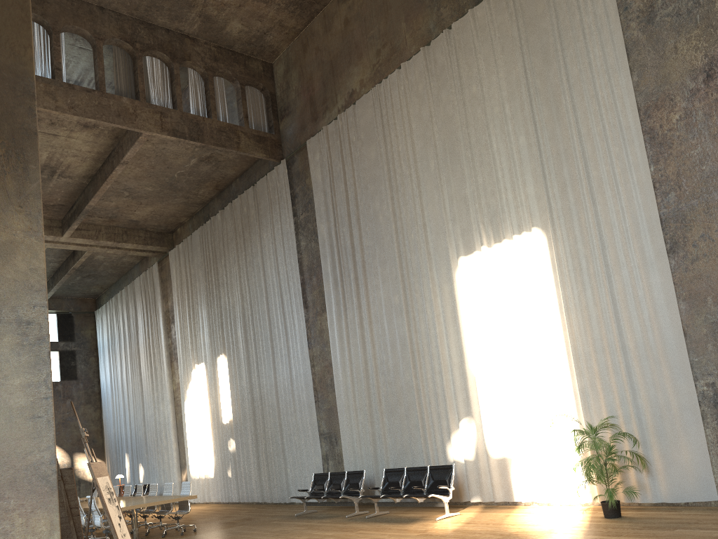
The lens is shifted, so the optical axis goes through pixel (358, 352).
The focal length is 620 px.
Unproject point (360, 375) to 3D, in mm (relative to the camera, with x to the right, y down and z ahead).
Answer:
(38, 500, 13452)

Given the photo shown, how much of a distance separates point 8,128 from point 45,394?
237 centimetres

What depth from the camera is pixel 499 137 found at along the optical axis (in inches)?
411

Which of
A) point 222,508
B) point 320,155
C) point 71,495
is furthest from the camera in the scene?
point 222,508

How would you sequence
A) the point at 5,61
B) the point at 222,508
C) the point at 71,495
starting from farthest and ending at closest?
the point at 222,508 > the point at 71,495 > the point at 5,61

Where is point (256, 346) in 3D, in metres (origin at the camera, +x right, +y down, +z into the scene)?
(-2.81, -0.18, 16.96)

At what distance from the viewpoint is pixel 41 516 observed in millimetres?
5006

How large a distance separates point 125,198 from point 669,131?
593 inches

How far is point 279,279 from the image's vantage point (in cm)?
1593

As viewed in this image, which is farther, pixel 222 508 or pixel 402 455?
pixel 222 508

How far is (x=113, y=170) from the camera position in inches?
610

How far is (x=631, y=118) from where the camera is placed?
8.72 metres

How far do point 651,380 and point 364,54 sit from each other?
934cm

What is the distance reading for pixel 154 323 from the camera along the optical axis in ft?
73.9

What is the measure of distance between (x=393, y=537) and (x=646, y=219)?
5.70m

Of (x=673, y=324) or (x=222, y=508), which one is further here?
(x=222, y=508)

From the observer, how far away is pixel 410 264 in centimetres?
1215

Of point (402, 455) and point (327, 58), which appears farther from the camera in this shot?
point (327, 58)

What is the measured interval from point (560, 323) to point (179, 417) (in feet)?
49.9

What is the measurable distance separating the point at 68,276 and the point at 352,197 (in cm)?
1446

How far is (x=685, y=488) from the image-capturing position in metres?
8.19

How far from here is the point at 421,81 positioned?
11914 millimetres

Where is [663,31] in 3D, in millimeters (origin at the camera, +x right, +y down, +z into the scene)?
(4205, -4426, 8505)
